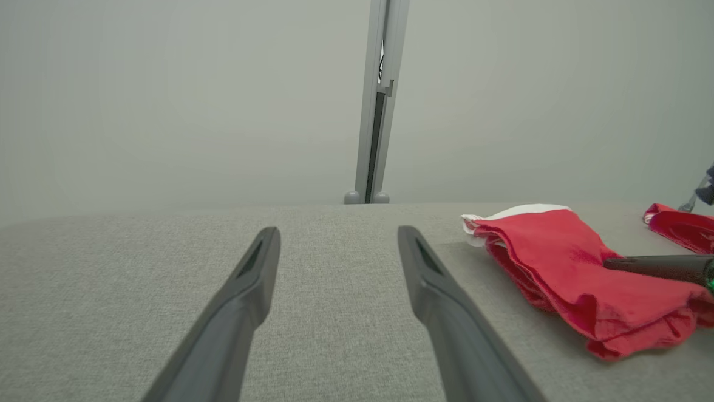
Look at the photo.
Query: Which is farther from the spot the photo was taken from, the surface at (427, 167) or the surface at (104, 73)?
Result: It would be the surface at (427, 167).
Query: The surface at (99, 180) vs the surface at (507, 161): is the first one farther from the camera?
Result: Nope.
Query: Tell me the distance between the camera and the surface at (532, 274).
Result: Somewhere near 9.3 inches.
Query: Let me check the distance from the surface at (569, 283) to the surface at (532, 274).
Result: Somewhere around 1.2 inches.
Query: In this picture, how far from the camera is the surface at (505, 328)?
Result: It's 9.0 inches away.
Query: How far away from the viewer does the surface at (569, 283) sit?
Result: 9.2 inches.
